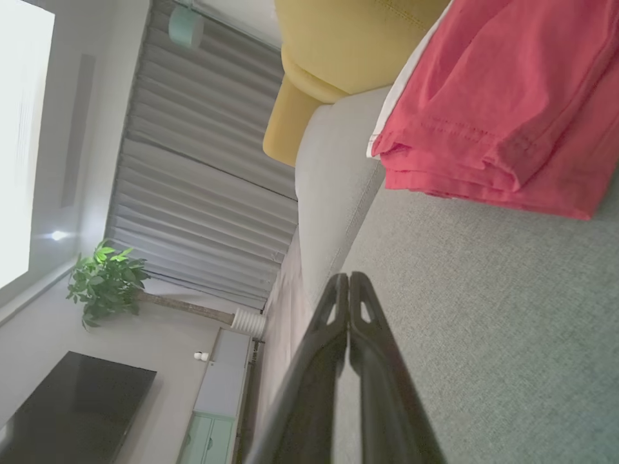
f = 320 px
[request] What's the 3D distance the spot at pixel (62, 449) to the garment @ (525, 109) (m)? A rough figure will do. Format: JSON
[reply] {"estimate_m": 2.9}
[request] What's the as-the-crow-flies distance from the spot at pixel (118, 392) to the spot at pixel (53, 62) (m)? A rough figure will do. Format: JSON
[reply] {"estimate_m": 2.7}
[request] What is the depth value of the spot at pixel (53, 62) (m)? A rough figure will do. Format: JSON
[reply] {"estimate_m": 2.8}
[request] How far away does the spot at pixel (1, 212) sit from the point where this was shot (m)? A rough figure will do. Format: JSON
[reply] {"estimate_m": 2.7}
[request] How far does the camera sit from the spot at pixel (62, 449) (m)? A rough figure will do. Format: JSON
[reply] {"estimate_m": 2.0}
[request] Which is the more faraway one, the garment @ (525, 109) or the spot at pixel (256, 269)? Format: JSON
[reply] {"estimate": "spot at pixel (256, 269)"}
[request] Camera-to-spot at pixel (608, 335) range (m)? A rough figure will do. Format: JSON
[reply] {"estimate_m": 0.1}
